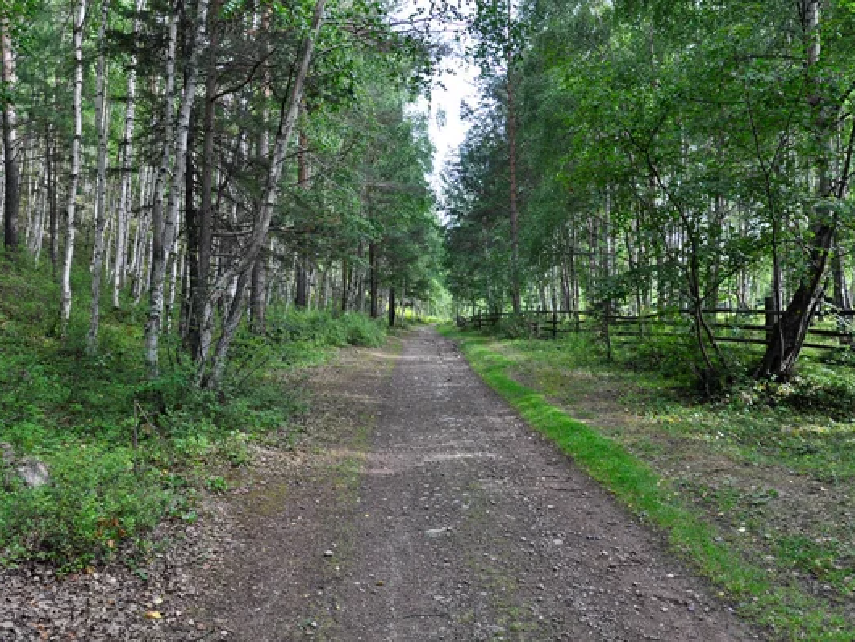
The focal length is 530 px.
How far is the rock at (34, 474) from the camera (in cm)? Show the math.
Opposite edges: (15, 471), (49, 471)
Actual span ~ 30.3 cm
Apparent span = 49 - 15 = 34 px
Depth = focal length * actual span / apparent span = 530 * 30.3 / 34 = 472.3 cm
